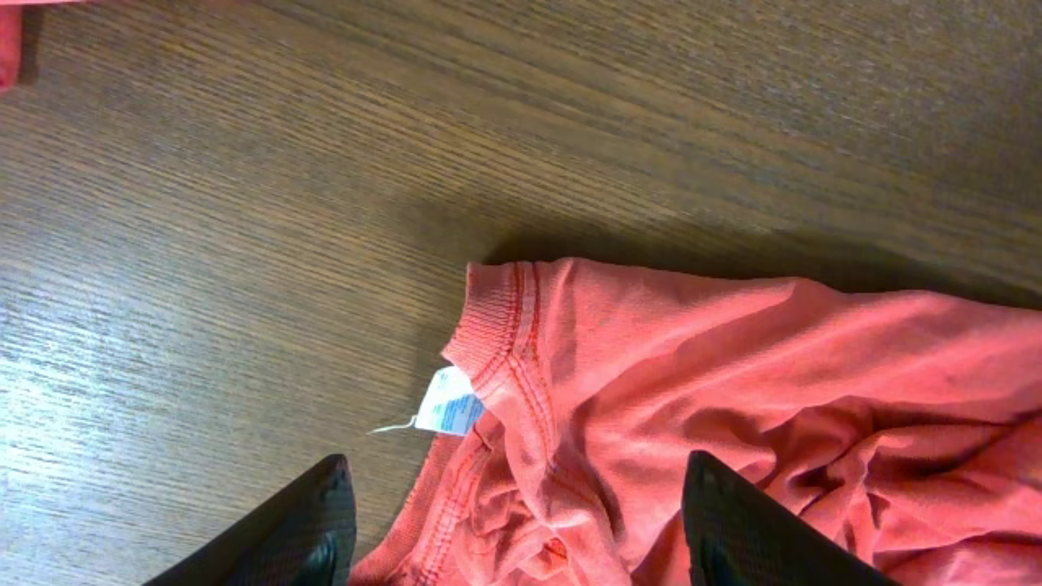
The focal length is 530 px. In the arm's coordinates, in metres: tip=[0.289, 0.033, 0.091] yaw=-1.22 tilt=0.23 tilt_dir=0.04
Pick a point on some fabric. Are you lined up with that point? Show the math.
Fabric: at (858, 397)
Going straight down, the gripper lands at: (502, 344)
Gap right in the picture ≈ 0.136 m
Gap up in the picture ≈ -0.028 m
Picture right, in the arm's axes = (cos(yaw), sin(yaw)) = (cos(-1.22), sin(-1.22)) = (0.344, -0.939)
Picture up, in the arm's axes = (-sin(yaw), cos(yaw)) = (0.939, 0.344)
Move = gap right × picture right + gap up × picture up = 0.136 × (0.344, -0.939) + (-0.028) × (0.939, 0.344) = (0.020, -0.137) m
Target = tip + move = (0.289, 0.033) + (0.020, -0.137) = (0.309, -0.104) m
Length of the move = √(0.020² + (-0.137)²) = 0.138 m
Lined up (within 0.02 m)? 0.138 ≥ 0.02, so no
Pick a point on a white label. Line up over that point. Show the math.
White label: at (450, 407)
Going straight down, the gripper lands at: (502, 344)
Gap right in the picture ≈ -0.019 m
Gap up in the picture ≈ -0.034 m
Picture right, in the arm's axes = (cos(yaw), sin(yaw)) = (cos(-1.22), sin(-1.22)) = (0.344, -0.939)
Picture up, in the arm's axes = (-sin(yaw), cos(yaw)) = (0.939, 0.344)
Move = gap right × picture right + gap up × picture up = -0.019 × (0.344, -0.939) + (-0.034) × (0.939, 0.344) = (-0.038, 0.006) m
Target = tip + move = (0.289, 0.033) + (-0.038, 0.006) = (0.251, 0.039) m
Length of the move = √((-0.038)² + 0.006²) = 0.038 m
Lined up to begin with (within 0.02 m)? 0.038 ≥ 0.02, so no
